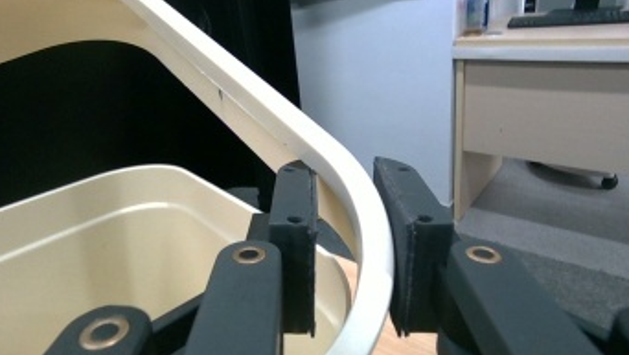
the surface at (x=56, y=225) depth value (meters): 0.20
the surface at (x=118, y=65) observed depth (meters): 1.33
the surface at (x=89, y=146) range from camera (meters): 1.33
